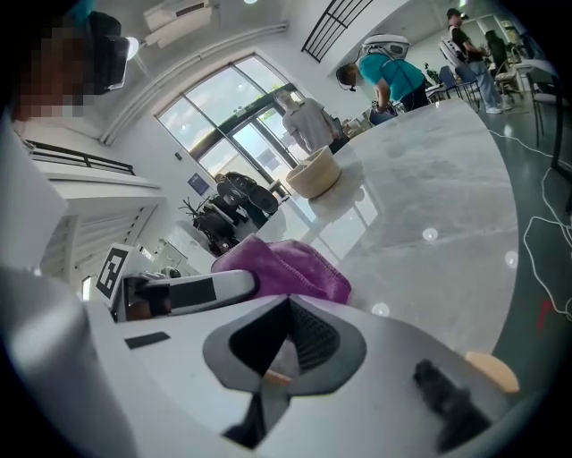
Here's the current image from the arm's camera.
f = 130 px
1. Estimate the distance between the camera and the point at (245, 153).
2.98 m
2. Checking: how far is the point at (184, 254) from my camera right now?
2.31 m
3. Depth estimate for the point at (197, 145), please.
2.55 m
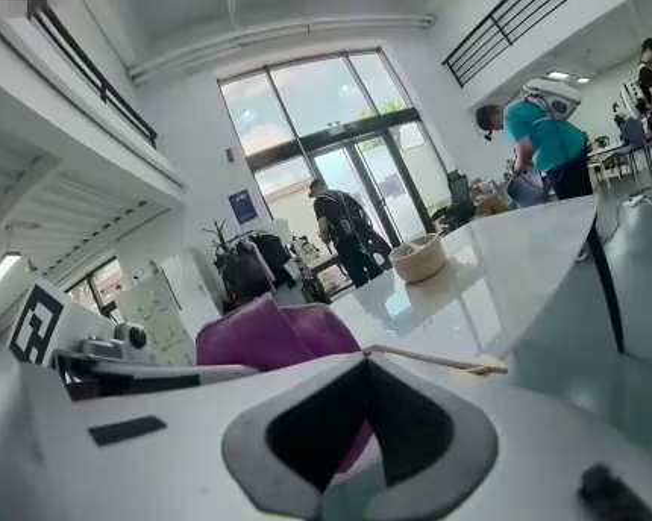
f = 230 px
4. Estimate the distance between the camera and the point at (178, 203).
2.95 m
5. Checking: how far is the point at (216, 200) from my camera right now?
3.17 m
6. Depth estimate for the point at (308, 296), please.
3.24 m
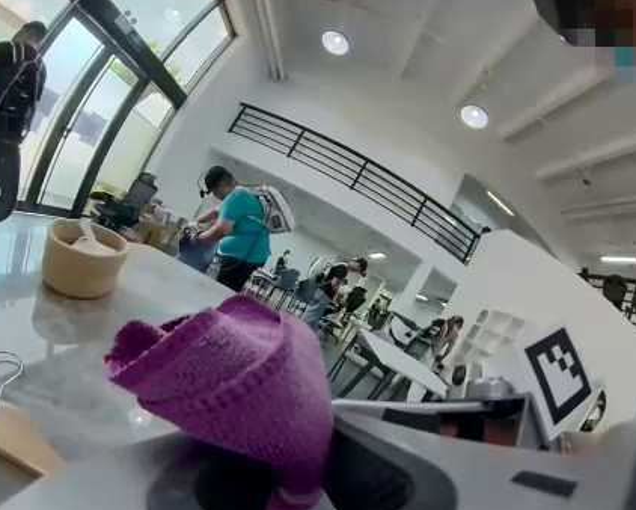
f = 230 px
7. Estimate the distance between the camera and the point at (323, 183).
4.67 m
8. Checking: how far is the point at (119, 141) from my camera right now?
2.66 m
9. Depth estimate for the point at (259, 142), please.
4.69 m
